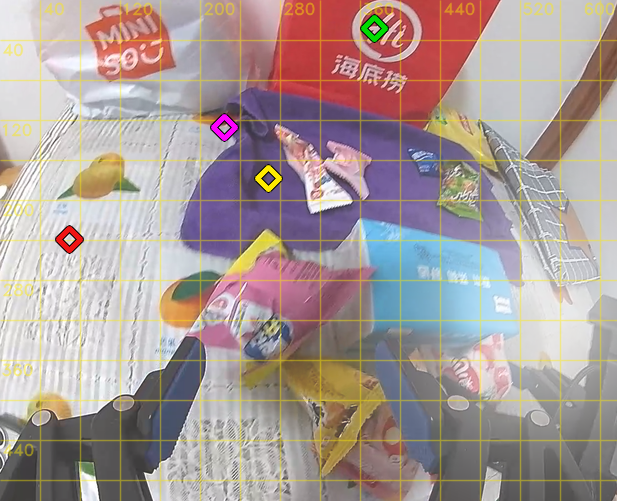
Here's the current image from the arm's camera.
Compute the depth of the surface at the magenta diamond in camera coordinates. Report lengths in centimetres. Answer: Approx. 32.6 centimeters.
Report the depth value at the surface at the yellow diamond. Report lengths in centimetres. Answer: Approx. 29.0 centimeters.
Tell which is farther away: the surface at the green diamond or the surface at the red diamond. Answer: The surface at the green diamond.
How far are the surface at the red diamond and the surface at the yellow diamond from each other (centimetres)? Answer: Approx. 19.4 centimeters.
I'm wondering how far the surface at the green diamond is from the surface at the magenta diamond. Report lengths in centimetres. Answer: Approx. 21.3 centimeters.
